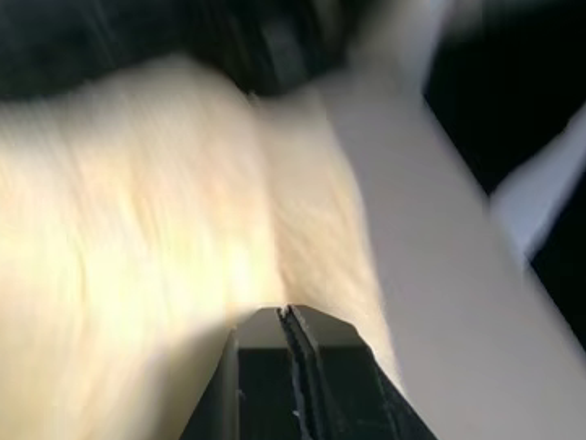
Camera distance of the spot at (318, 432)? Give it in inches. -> From the viewpoint of this photo, the spot at (318, 432) is 2.5 inches away.
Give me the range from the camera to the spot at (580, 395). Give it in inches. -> The distance from the camera to the spot at (580, 395) is 5.7 inches.
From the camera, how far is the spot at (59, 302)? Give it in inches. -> The range from the camera to the spot at (59, 302) is 3.5 inches.
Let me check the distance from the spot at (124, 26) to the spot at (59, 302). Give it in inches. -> The estimated distance from the spot at (59, 302) to the spot at (124, 26) is 2.3 inches.
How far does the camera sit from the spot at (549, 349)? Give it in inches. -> Along the camera's viewing axis, the spot at (549, 349) is 6.0 inches out.
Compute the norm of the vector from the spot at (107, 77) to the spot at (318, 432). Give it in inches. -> The Euclidean distance from the spot at (107, 77) to the spot at (318, 432) measures 3.3 inches.
